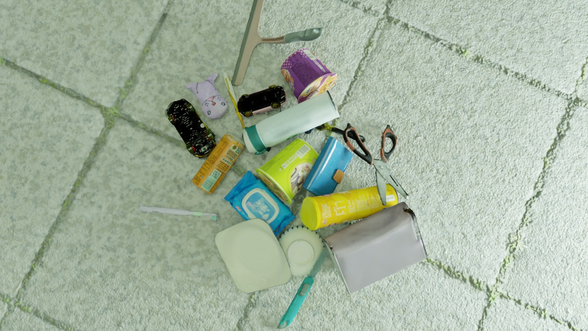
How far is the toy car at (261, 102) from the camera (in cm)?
100.2
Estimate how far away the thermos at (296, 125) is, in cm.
96.8
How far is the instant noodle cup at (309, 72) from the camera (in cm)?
98.9
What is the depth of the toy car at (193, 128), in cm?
100.5
